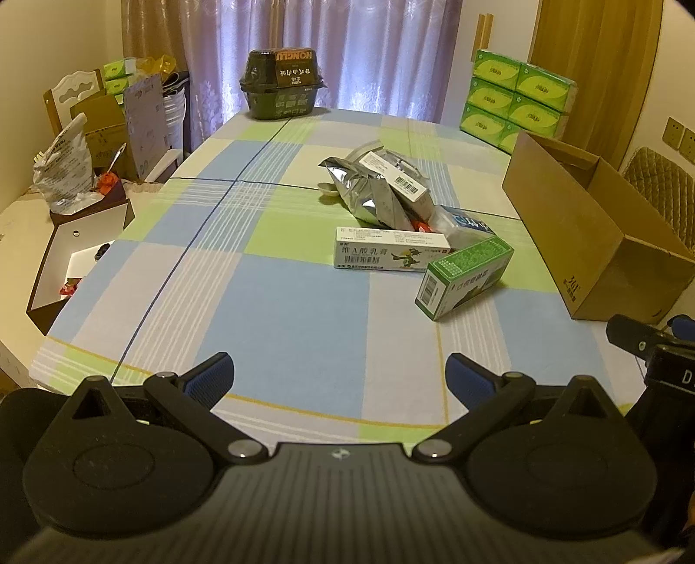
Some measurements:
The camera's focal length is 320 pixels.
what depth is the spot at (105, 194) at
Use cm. 82.4
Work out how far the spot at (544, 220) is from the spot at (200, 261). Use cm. 49.3
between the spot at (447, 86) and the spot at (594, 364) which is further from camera spot at (447, 86)
